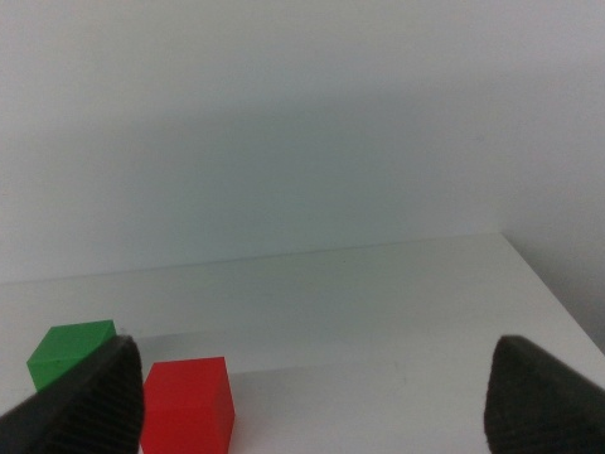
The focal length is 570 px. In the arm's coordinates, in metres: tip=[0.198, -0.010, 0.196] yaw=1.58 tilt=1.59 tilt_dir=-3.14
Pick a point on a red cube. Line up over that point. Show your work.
Red cube: pixel (188, 392)
Going straight down, the gripper lands: below the image
Error right in the image ≈ -0.083 m
Error up in the image ≈ 0.195 m
Image right, in the arm's axes = (cos(yaw), sin(yaw)) = (cos(1.58), sin(1.58)) = (-0.009, 1.000)
Image up, in the arm's axes = (-sin(yaw), cos(yaw)) = (-1.000, -0.009)
Move = error right · image right + error up · image up = -0.083 · (-0.009, 1.000) + 0.195 · (-1.000, -0.009) = (-0.194, -0.085) m
Target = tip + move = (0.198, -0.010) + (-0.194, -0.085) = (0.004, -0.095) m
Distance to move = √((-0.194)² + (-0.085)²) = 0.212 m
Lined up to begin with (within 0.02 m)? 0.212 ≥ 0.02, so no
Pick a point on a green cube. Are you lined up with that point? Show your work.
Green cube: pixel (71, 341)
Going straight down, the gripper lands: below the image
Error right in the image ≈ -0.187 m
Error up in the image ≈ 0.279 m
Image right, in the arm's axes = (cos(yaw), sin(yaw)) = (cos(1.58), sin(1.58)) = (-0.009, 1.000)
Image up, in the arm's axes = (-sin(yaw), cos(yaw)) = (-1.000, -0.009)
Move = error right · image right + error up · image up = -0.187 · (-0.009, 1.000) + 0.279 · (-1.000, -0.009) = (-0.277, -0.190) m
Target = tip + move = (0.198, -0.010) + (-0.277, -0.190) = (-0.079, -0.200) m
Distance to move = √((-0.277)² + (-0.190)²) = 0.336 m
Lined up (within 0.02 m)? 0.336 ≥ 0.02, so no
